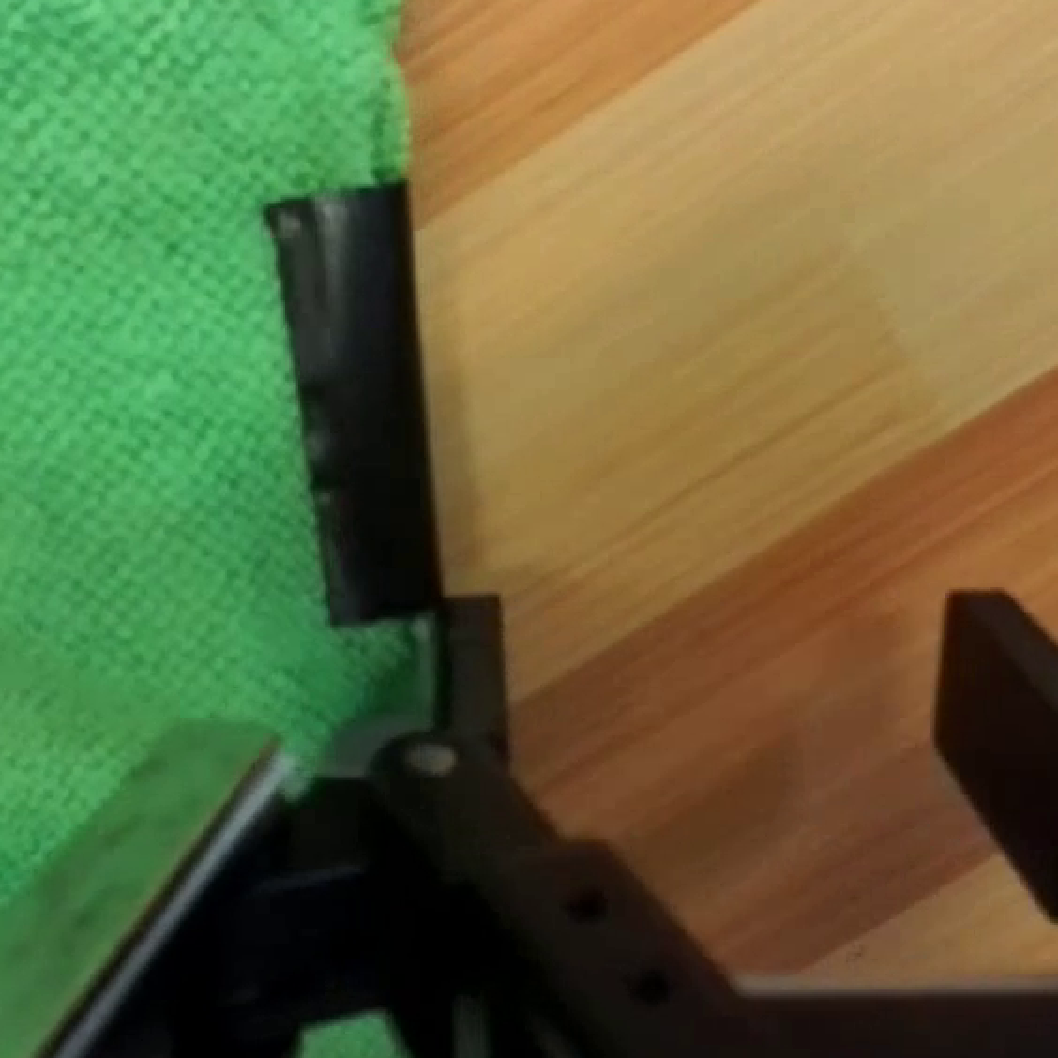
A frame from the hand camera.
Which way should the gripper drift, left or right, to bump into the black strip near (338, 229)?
left
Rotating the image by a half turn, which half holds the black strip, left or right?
right
